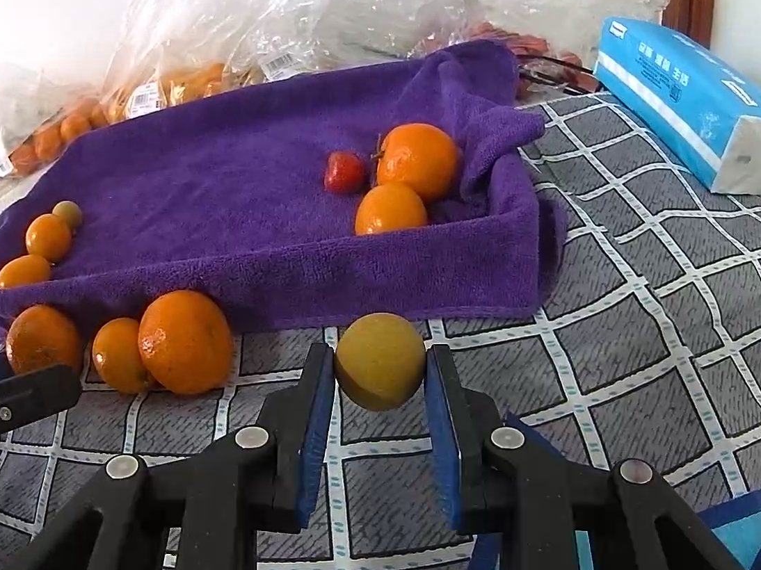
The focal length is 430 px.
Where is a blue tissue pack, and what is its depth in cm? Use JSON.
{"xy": [732, 133], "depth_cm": 16.4}
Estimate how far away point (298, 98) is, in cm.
30.9
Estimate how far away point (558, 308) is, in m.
0.161
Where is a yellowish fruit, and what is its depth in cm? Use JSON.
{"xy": [380, 353], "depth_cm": 10.6}
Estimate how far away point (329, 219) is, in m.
0.218
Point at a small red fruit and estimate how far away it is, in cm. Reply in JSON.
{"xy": [346, 172], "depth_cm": 22.3}
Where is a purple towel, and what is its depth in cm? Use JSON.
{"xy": [206, 197], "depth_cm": 25.2}
